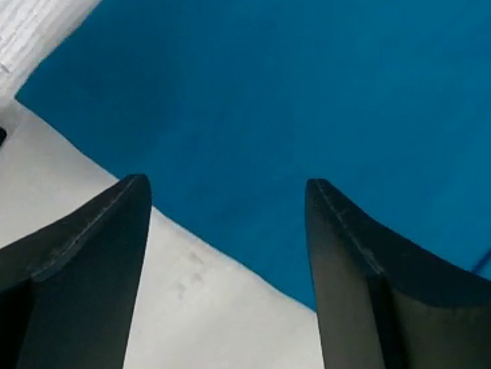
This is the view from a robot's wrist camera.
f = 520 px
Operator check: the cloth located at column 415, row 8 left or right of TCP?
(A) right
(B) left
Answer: A
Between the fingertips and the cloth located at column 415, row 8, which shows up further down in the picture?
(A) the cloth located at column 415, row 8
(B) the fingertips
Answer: B
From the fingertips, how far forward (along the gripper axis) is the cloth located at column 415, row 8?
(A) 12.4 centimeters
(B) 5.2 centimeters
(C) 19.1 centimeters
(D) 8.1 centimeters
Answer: A
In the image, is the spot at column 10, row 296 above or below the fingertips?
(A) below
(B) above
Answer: A
